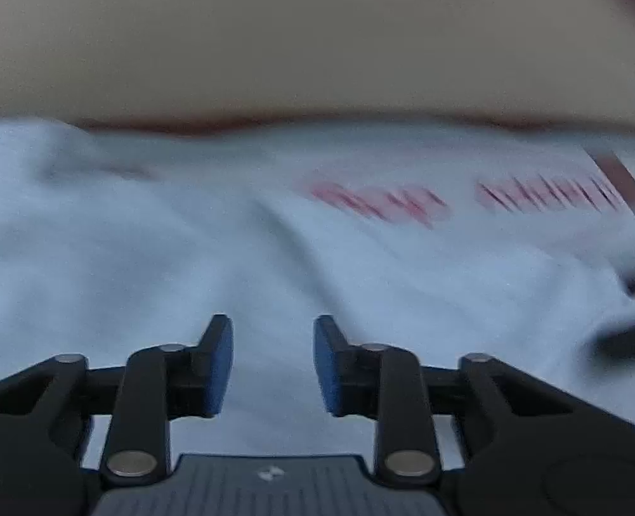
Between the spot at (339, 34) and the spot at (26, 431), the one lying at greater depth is the spot at (339, 34).
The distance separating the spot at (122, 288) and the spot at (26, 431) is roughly 15 centimeters.
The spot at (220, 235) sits 23 centimeters from the camera.
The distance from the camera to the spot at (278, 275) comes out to 22 centimeters.
